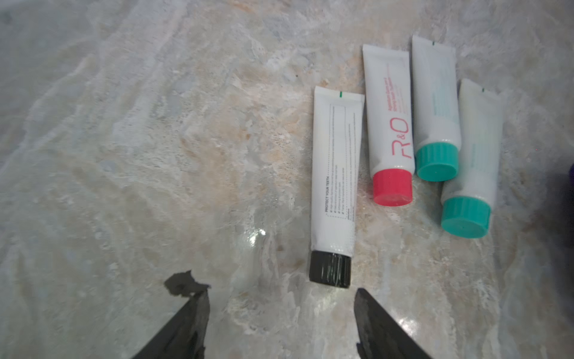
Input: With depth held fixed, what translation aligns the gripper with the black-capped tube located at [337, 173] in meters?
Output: Right: 0.041 m, up: 0.022 m.
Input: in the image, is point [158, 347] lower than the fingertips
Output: Yes.
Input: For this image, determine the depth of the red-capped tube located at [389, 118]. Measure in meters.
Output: Approximately 0.168 m.
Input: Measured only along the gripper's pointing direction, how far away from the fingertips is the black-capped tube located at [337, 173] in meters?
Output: Approximately 0.078 m.
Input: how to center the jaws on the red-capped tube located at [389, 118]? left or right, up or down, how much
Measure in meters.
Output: Right: 0.088 m, up: 0.055 m.
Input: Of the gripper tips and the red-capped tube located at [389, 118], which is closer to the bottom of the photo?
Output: The gripper tips.
